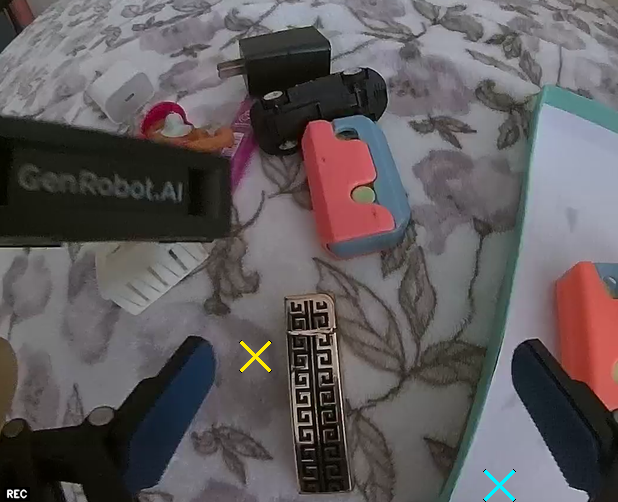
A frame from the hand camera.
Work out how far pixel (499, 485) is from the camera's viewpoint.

Depth: 10.8 cm.

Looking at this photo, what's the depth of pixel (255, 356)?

It's roughly 15.0 cm from the lens.

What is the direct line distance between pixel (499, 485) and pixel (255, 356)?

Roughly 11.5 cm.

